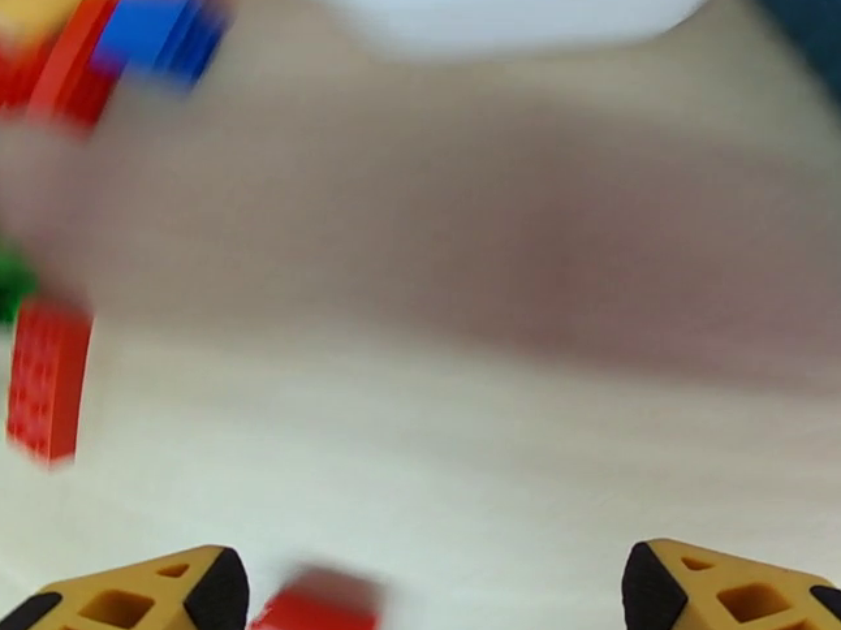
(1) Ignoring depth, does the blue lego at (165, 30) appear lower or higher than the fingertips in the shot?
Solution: higher
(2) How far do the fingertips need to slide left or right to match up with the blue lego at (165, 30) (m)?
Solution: 0.099 metres left
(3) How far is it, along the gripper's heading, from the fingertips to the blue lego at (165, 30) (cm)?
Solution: 13.7 centimetres
